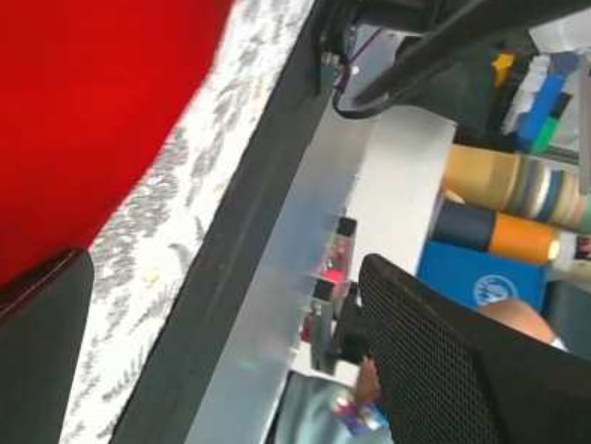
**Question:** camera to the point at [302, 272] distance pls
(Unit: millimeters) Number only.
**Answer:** 680

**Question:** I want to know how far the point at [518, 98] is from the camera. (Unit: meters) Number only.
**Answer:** 2.992

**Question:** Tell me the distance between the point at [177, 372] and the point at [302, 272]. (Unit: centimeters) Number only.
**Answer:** 35.0

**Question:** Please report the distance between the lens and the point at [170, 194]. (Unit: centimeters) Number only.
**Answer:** 25.3

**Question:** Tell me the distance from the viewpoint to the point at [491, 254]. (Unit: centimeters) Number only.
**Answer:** 258.4

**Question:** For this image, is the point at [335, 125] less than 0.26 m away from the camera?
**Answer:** no

